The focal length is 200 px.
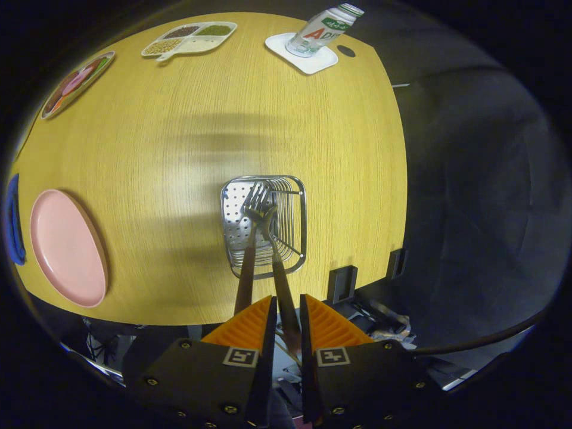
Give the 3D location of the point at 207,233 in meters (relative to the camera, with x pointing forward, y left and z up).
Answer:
(0.252, 0.108, -0.029)

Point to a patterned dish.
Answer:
[78,83]

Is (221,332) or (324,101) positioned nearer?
(221,332)

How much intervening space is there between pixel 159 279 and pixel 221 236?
12.4 cm

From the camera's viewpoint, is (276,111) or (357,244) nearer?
(276,111)

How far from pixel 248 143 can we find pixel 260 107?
7.1 cm

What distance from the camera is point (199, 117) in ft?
0.727

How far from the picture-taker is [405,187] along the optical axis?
40.2cm

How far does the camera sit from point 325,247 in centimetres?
33.3

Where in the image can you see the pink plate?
(67, 247)

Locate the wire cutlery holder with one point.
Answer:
(296,202)

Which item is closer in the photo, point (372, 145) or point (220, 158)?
point (220, 158)

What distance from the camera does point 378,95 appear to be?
0.331 meters

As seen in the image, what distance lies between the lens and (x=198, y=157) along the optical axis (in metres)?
0.233

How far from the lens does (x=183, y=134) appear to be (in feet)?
0.716

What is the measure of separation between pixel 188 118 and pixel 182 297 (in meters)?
0.299

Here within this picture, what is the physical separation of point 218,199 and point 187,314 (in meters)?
0.218

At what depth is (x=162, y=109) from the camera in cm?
19.7

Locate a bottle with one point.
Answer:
(323, 30)

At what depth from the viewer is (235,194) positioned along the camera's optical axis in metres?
0.257

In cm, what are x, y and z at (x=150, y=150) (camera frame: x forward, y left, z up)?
(20.4, 18.3, 10.1)
